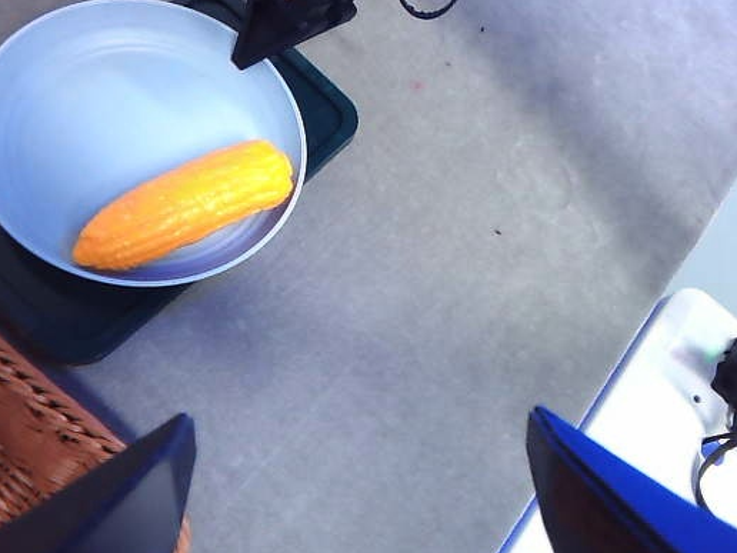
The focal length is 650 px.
1. Do you think point (36,492) or the white box @ (674,400) is closer to the camera?
point (36,492)
2. Compute the depth of the plate @ (110,86) in camera coordinates. In millimetres, please. Just the number.
448
3. Pick the nearer of the corn @ (182,203) and point (344,213).
corn @ (182,203)
4. Please determine how far apart the plate @ (110,86) and point (36,492) are. In millimetres, please. Just the number.
266
5. Please report the distance between the lens and point (290,400). In millimetres, please. Just the number.
412
6. depth of point (334,436) relative to point (603,537), how much more
In millimetres, please. Just the number.
321
